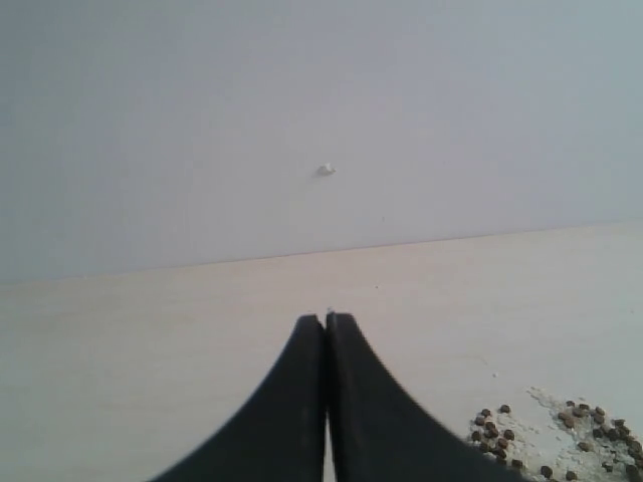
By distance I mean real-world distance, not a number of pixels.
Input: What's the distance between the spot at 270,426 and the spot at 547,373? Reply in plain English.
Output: Looks like 438 mm.
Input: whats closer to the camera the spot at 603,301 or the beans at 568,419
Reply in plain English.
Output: The beans at 568,419 are nearer the lens.
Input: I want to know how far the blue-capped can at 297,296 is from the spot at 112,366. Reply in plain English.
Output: I'd need a view that shows the blue-capped can, and this one doesn't.
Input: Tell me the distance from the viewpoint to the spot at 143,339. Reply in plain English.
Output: Estimated at 528 mm.
